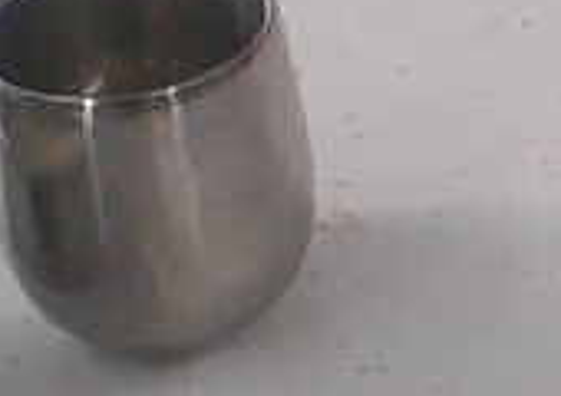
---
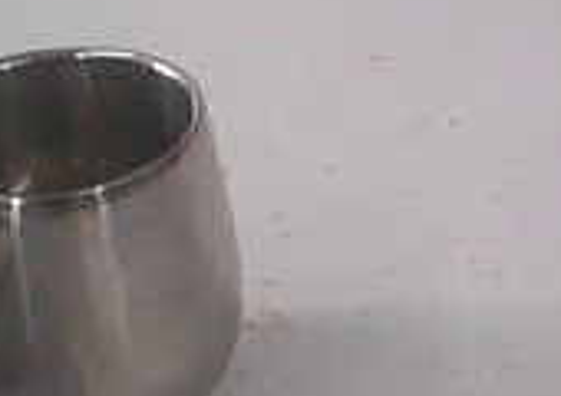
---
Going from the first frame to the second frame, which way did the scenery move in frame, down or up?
down
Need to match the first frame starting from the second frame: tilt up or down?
down
